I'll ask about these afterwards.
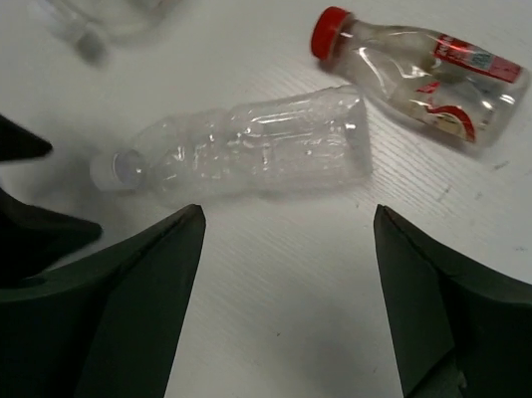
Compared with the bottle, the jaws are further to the left in the image.
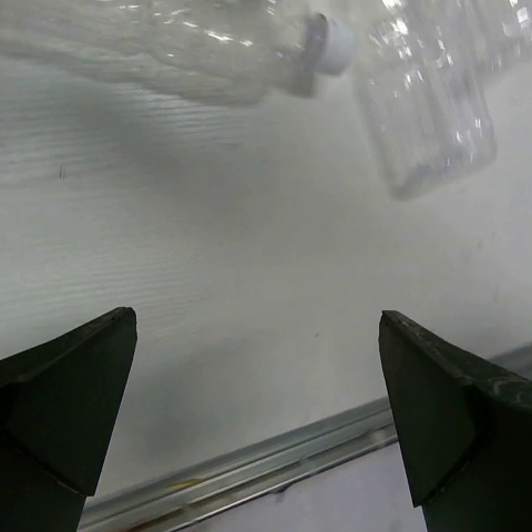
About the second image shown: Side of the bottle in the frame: right.
